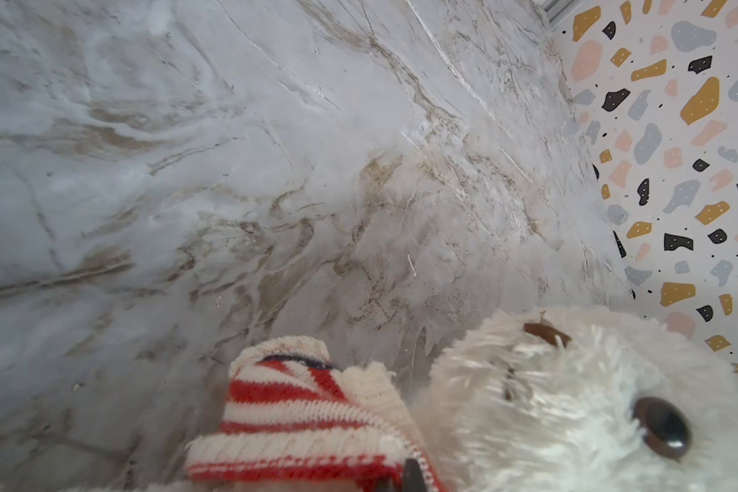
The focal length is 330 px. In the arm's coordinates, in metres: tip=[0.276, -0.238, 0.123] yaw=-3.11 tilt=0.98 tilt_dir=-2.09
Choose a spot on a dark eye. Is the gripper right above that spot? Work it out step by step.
Dark eye: pixel (667, 437)
Spot straight below the gripper: (264, 452)
Gap right in the picture ≈ 0.060 m
Gap up in the picture ≈ 0.011 m
Picture right, in the arm's axes = (cos(yaw), sin(yaw)) = (cos(-3.11), sin(-3.11)) = (-1.000, -0.032)
Picture up, in the arm's axes = (-sin(yaw), cos(yaw)) = (0.032, -1.000)
Move = gap right × picture right + gap up × picture up = 0.060 × (-1.000, -0.032) + 0.011 × (0.032, -1.000) = (-0.060, -0.013) m
New position = tip + move = (0.276, -0.238) + (-0.060, -0.013) = (0.216, -0.251) m
Length of the move = √((-0.060)² + (-0.013)²) = 0.061 m
Lined up (within 0.02 m)? 0.061 ≥ 0.02, so no
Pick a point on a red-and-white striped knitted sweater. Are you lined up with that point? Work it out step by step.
Red-and-white striped knitted sweater: pixel (316, 422)
Spot straight below the gripper: (264, 452)
Gap right in the picture ≈ -0.018 m, after correcting for the viewing angle (in raw pixels, the point is right of the landing spot)
Gap up in the picture ≈ 0.016 m
Picture right, in the arm's axes = (cos(yaw), sin(yaw)) = (cos(-3.11), sin(-3.11)) = (-1.000, -0.032)
Picture up, in the arm's axes = (-sin(yaw), cos(yaw)) = (0.032, -1.000)
Move = gap right × picture right + gap up × picture up = -0.018 × (-1.000, -0.032) + 0.016 × (0.032, -1.000) = (0.019, -0.015) m
New position = tip + move = (0.276, -0.238) + (0.019, -0.015) = (0.295, -0.253) m
Length of the move = √(0.019² + (-0.015)²) = 0.024 m
Lined up (within 0.02 m)? 0.024 ≥ 0.02, so no
